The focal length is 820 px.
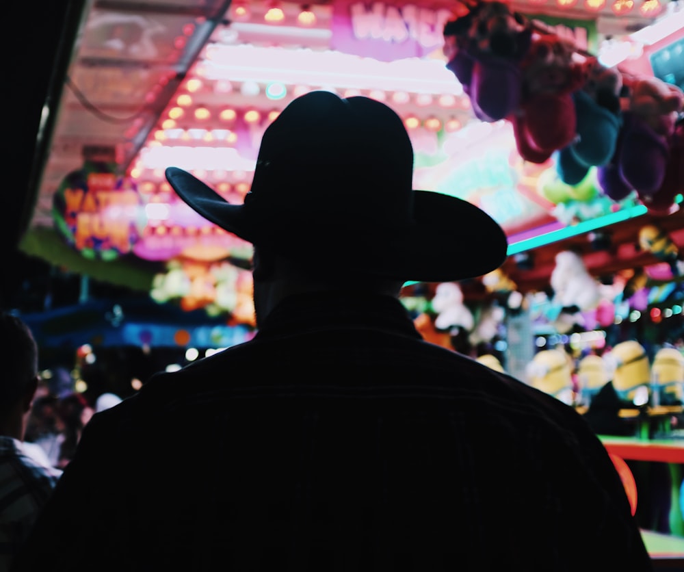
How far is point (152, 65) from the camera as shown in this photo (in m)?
5.88

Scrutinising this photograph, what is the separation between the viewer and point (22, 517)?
6.89 ft

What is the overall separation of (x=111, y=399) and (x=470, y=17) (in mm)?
4722

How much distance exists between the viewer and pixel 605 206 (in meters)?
5.02

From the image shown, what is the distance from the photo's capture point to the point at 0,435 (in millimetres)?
2262

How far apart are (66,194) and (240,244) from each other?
371 centimetres

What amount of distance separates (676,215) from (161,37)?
3.61 metres

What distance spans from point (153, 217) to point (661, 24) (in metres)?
7.03

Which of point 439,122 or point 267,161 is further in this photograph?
point 439,122

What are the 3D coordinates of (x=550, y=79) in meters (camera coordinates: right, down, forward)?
(0.95, -0.93, 3.72)

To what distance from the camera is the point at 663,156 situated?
4.05 metres

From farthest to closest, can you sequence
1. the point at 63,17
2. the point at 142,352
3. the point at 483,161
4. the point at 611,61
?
the point at 142,352
the point at 483,161
the point at 611,61
the point at 63,17

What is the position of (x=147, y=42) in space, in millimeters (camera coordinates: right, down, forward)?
(-1302, -1632, 5496)

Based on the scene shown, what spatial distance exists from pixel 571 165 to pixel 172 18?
263 centimetres

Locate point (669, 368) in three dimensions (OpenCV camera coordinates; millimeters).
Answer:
(2459, 618, 6156)

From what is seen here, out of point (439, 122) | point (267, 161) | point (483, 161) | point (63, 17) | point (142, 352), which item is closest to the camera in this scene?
point (267, 161)

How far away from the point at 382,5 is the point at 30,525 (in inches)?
130

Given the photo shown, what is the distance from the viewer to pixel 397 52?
14.4 ft

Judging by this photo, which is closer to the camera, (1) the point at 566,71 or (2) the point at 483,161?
(1) the point at 566,71

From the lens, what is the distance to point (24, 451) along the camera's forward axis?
2.27m

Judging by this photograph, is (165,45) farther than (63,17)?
Yes

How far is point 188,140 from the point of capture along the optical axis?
8.28 metres

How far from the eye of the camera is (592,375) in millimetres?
7023
